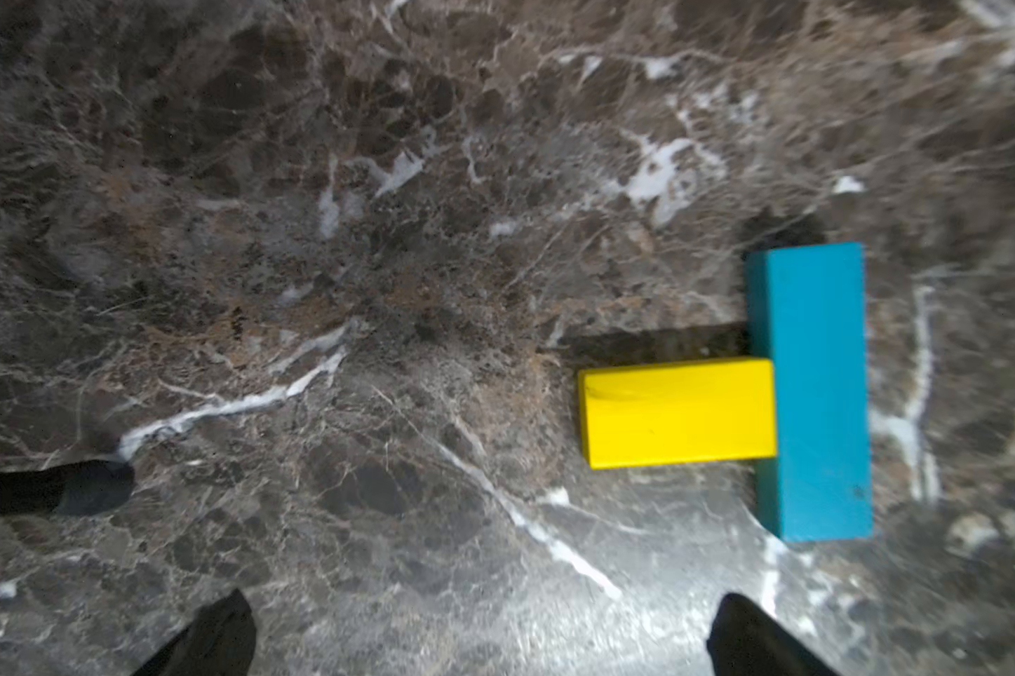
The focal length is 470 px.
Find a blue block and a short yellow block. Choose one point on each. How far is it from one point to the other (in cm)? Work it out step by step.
Blue block: at (809, 393), depth ≈ 15.1 cm
Short yellow block: at (679, 411), depth ≈ 15.4 cm
Difference across the image ≈ 4.1 cm
Depth difference = 15.4 − 15.1 = 0.3 cm
Straight-line distance = √(difference across the image² + depth difference²) = √(4.1² + 0.3²) = 4.1 cm
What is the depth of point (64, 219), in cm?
17.9
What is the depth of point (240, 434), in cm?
17.9
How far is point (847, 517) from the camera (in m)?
0.15
